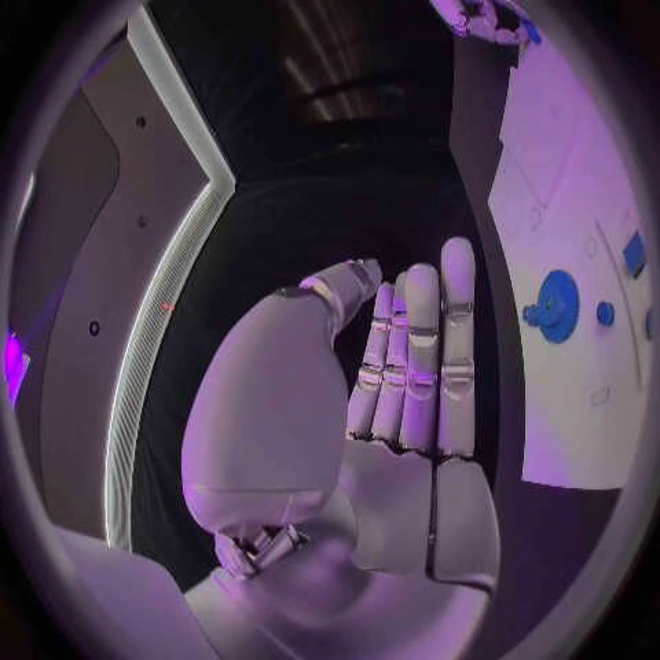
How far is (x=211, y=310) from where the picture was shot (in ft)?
3.221

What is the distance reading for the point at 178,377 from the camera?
0.962 m

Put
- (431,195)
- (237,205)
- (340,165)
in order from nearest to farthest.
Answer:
(431,195)
(340,165)
(237,205)

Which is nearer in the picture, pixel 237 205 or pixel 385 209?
pixel 385 209

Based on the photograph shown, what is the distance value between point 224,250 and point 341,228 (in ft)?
2.763

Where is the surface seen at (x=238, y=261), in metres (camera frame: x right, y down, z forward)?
(-0.557, -0.327, 1.001)

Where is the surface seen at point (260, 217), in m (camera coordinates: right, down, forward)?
(-0.456, -0.574, 1.056)

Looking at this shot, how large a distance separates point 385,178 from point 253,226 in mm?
817

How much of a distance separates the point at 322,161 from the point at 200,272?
1.080m

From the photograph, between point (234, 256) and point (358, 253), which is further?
point (234, 256)

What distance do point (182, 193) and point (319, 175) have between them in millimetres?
1248

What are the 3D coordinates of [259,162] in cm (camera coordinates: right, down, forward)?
(-59.2, -109.0, 121.2)

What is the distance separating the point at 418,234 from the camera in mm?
643

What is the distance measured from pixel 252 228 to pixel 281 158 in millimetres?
540

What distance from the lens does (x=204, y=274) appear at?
44.74 inches

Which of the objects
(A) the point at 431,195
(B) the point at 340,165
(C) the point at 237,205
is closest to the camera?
(A) the point at 431,195

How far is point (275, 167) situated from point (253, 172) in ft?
0.819

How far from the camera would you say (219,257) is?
1.110 metres

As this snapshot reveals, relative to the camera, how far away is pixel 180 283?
123.5 cm

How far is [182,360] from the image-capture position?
98.2 centimetres

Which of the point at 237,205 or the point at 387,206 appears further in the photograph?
the point at 237,205

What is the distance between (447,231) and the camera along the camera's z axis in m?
0.620

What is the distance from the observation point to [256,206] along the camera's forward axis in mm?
1122
